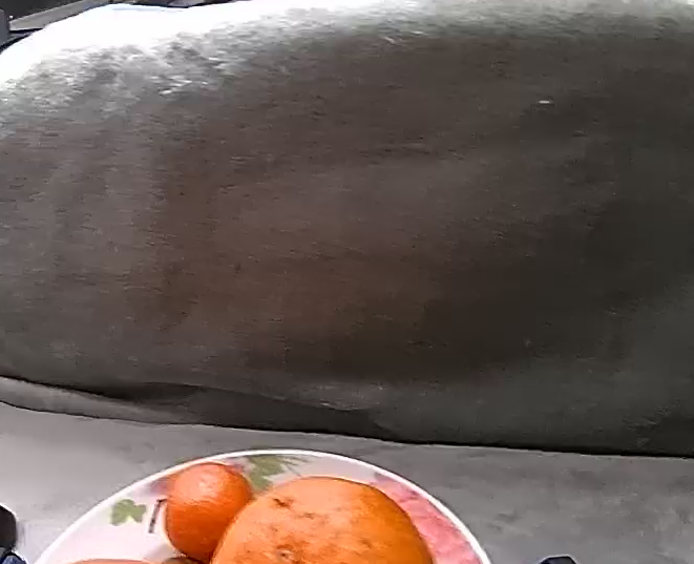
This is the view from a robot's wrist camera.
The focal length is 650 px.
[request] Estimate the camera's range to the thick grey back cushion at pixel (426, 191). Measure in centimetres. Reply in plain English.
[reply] In camera coordinates, the thick grey back cushion at pixel (426, 191) has a depth of 23.5 centimetres.
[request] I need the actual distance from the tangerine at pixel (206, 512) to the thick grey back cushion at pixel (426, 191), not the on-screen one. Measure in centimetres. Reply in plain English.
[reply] A straight line from the tangerine at pixel (206, 512) to the thick grey back cushion at pixel (426, 191) would be 14.0 centimetres long.
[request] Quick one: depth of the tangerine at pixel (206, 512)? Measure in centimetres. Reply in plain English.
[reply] The range from the camera to the tangerine at pixel (206, 512) is 21.3 centimetres.
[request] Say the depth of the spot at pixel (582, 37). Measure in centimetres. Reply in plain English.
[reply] The picture puts the spot at pixel (582, 37) at a depth of 19.9 centimetres.
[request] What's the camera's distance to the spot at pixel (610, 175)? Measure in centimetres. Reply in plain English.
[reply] The spot at pixel (610, 175) appears at a camera distance of 21.6 centimetres.
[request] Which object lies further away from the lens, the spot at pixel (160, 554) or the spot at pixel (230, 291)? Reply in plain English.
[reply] For the spot at pixel (160, 554) versus the spot at pixel (230, 291), the deeper object is the spot at pixel (230, 291).
